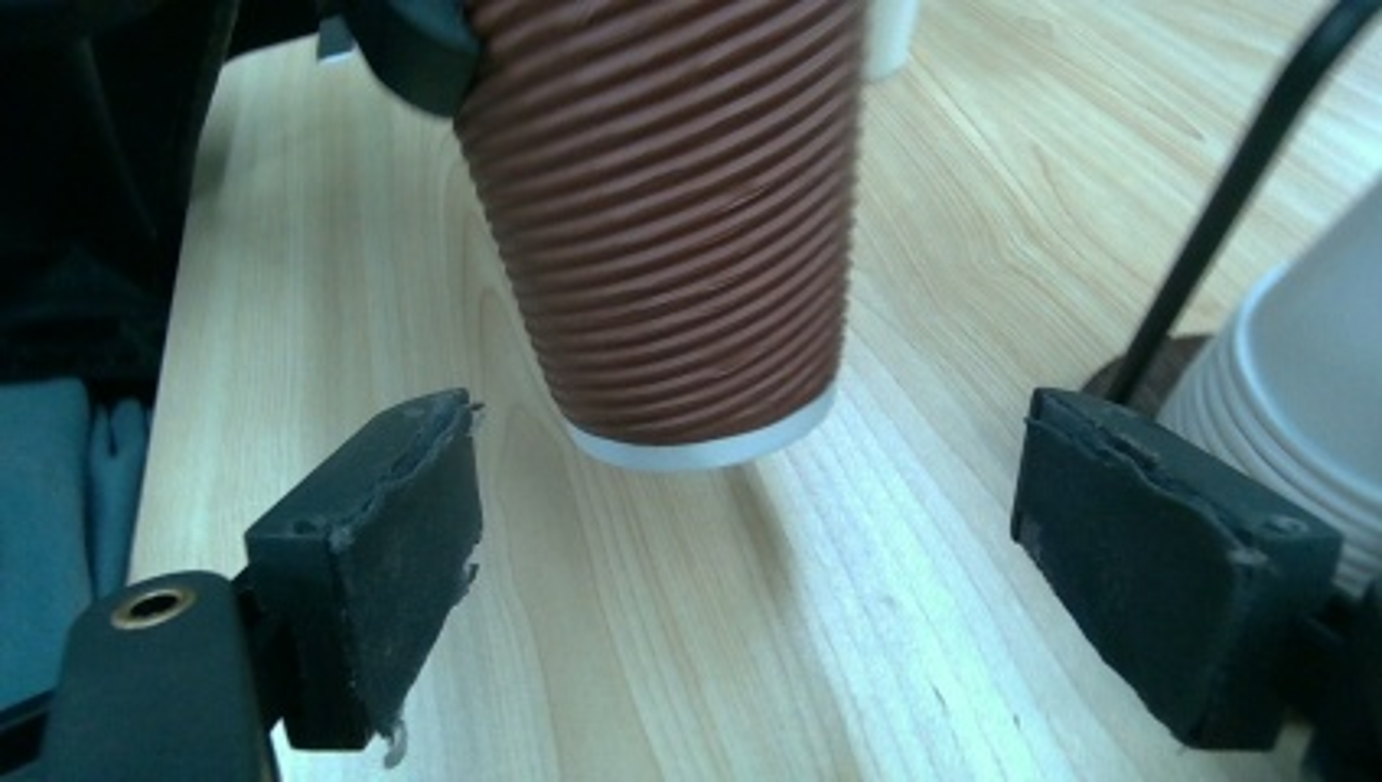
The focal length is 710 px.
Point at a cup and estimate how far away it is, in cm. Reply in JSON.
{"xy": [666, 213], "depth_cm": 10.2}
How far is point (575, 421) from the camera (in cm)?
13.7
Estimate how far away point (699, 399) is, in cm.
11.9
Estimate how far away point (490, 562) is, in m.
0.202
